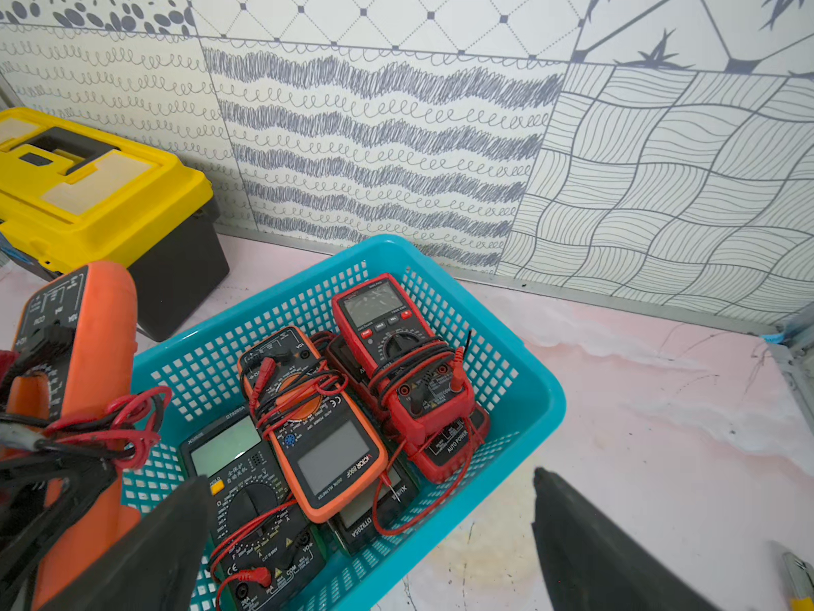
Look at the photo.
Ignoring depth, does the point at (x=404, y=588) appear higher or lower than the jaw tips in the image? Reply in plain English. In the image, the point at (x=404, y=588) appears lower than the jaw tips.
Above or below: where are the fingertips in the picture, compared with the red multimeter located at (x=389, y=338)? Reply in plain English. In the picture, the fingertips are below the red multimeter located at (x=389, y=338).
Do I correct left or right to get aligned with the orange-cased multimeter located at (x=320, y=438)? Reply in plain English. The orange-cased multimeter located at (x=320, y=438) lies to the gripper's left.
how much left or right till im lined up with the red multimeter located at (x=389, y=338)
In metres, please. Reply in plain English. The lateral move that lines the hand up with the red multimeter located at (x=389, y=338) is 0.021 m to the right.
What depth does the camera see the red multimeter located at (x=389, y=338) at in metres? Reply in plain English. Judging by eye, the red multimeter located at (x=389, y=338) is 0.340 m from the camera.
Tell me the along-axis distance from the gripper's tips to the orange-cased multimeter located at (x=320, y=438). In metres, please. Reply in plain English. The orange-cased multimeter located at (x=320, y=438) lies ahead of the gripper tips, along the gripper axis, by 0.156 m.
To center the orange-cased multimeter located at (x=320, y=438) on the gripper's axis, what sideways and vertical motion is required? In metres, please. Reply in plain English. In the gripper's own frame, pointing the fingers straight at the orange-cased multimeter located at (x=320, y=438) calls for a shift of 0.042 m to the left and 0.150 m down.
